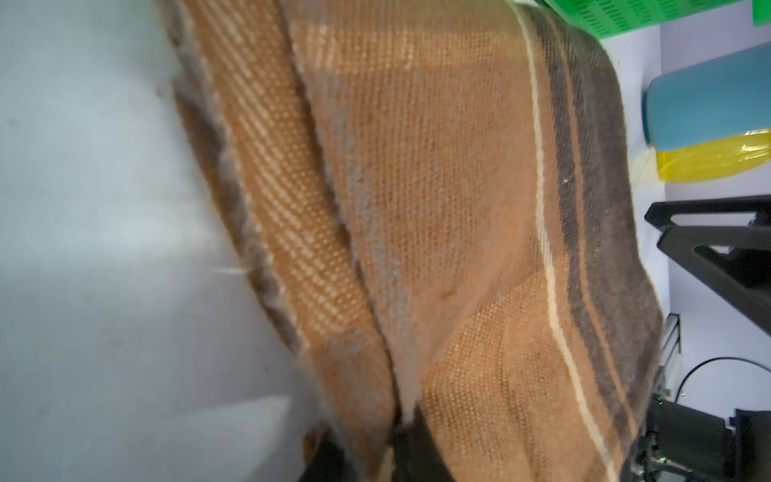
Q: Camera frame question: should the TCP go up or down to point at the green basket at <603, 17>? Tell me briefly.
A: Up, in its own frame.
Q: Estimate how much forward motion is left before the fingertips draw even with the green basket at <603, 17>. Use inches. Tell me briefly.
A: Something like 6.9 inches.
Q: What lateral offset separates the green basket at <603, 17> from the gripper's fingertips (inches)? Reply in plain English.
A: 6.3 inches right to line up with the green basket at <603, 17>.
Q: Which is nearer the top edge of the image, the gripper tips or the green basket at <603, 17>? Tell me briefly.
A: The green basket at <603, 17> is closer to the top edge than the gripper tips.
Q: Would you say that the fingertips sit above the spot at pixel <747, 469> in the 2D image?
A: Yes.
